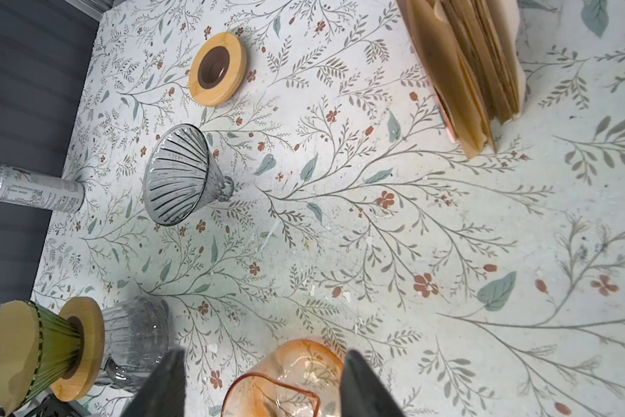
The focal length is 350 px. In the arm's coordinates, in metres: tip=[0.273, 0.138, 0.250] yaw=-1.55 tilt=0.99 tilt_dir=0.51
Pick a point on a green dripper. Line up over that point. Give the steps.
Green dripper: at (47, 346)
Going straight down, the gripper lands at: (436, 329)
Gap right in the picture ≈ -0.323 m
Gap up in the picture ≈ -0.015 m
Picture right, in the arm's axes = (cos(yaw), sin(yaw)) = (cos(-1.55), sin(-1.55)) = (0.021, -1.000)
Picture up, in the arm's axes = (-sin(yaw), cos(yaw)) = (1.000, 0.021)
Move = gap right × picture right + gap up × picture up = -0.323 × (0.021, -1.000) + (-0.015) × (1.000, 0.021) = (-0.022, 0.323) m
New position = tip + move = (0.273, 0.138) + (-0.022, 0.323) = (0.251, 0.461) m
Length of the move = √((-0.022)² + 0.323²) = 0.324 m
Lined up to begin with (within 0.02 m)? 0.324 ≥ 0.02, so no
